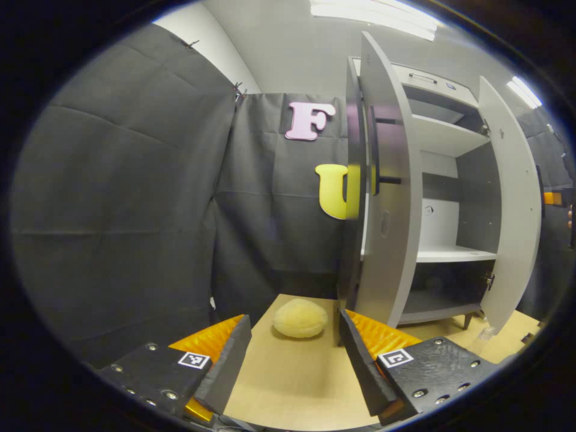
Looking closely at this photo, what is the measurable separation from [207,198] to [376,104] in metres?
0.873

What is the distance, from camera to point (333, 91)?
8.113 feet

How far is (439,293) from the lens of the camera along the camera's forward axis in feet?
1.718

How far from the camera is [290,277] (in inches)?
37.57

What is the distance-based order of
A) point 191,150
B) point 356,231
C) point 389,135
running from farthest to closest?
point 191,150 → point 356,231 → point 389,135

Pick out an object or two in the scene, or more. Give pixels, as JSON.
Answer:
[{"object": "table", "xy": [293, 384]}, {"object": "grey cabinet", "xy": [452, 254]}]

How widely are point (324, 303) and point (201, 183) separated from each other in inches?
36.11

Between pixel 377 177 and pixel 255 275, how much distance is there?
2.967 ft

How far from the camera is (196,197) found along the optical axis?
33.17 inches

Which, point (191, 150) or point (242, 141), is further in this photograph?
point (242, 141)

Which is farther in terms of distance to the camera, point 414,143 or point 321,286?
point 321,286

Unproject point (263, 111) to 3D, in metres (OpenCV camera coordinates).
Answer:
(-0.165, -0.766, 1.068)

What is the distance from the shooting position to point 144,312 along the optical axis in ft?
1.627

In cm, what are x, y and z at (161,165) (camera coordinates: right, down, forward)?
(-51.6, -23.5, 63.1)

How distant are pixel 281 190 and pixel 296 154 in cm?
25.0

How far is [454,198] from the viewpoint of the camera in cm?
61.8

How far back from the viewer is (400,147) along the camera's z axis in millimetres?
205

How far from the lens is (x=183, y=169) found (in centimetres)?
75.6
